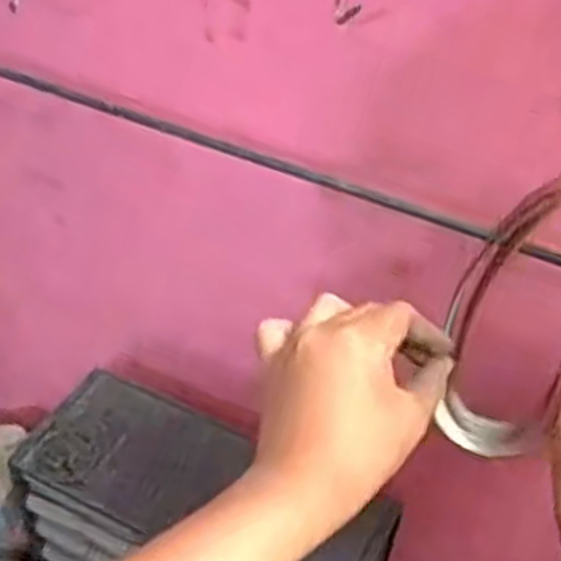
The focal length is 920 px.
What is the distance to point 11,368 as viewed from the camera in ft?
3.179

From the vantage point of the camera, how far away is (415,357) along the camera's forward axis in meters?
0.514

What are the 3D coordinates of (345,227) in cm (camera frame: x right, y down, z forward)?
(4.3, -3.6, 61.8)

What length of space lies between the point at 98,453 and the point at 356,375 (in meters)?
0.359

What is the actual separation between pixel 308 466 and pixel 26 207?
0.468 metres

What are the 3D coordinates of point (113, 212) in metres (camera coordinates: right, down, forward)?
(-0.131, -0.053, 0.743)

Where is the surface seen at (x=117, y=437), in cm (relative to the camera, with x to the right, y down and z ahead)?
(-13.3, 12.8, 76.0)

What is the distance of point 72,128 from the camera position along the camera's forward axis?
70.2 cm

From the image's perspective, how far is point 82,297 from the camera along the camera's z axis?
2.827 feet

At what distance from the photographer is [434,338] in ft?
1.686

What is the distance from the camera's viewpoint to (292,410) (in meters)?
0.467

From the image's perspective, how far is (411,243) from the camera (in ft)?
2.011

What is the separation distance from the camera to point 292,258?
0.651m

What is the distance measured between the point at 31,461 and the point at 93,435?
0.170ft

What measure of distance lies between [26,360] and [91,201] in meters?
0.271

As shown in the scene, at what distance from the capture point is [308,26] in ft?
1.848
